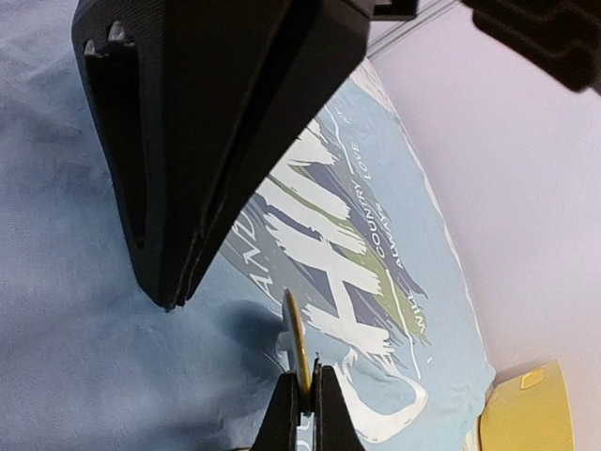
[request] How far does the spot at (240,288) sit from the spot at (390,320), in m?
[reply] 0.141 meters
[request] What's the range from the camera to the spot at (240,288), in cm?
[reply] 13.7 centimeters
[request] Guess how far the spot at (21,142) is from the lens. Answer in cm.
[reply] 8.3 centimeters
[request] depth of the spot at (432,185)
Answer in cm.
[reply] 59.3 centimeters
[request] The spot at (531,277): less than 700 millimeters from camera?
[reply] Yes
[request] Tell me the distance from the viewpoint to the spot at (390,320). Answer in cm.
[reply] 22.9 centimeters
